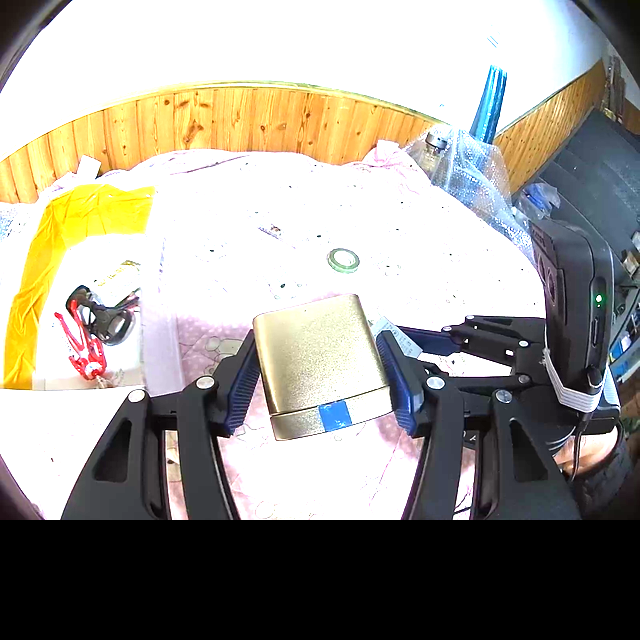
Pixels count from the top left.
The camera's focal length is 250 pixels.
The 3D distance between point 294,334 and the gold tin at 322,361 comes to 16 mm.
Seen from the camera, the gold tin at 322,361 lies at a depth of 91 mm.
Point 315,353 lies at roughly 93 mm from the camera.
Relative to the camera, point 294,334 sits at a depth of 97 mm.
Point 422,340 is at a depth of 168 mm.
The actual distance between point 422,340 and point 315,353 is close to 111 mm.
